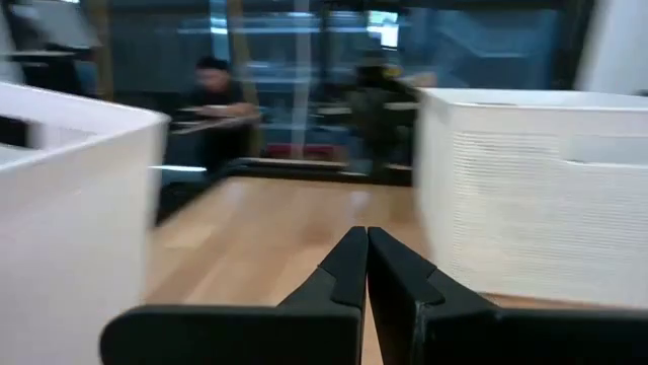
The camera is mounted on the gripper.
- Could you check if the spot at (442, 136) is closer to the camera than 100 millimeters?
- no
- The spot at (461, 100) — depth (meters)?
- Estimated at 0.619 meters.
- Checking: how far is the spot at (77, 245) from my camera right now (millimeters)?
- The spot at (77, 245) sits about 189 millimeters away.
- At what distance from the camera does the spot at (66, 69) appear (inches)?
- It's about 91.9 inches away.
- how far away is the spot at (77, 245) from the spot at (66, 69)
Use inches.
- About 113.8 inches apart.
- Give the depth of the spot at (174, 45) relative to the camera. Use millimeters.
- Approximately 3108 millimeters.
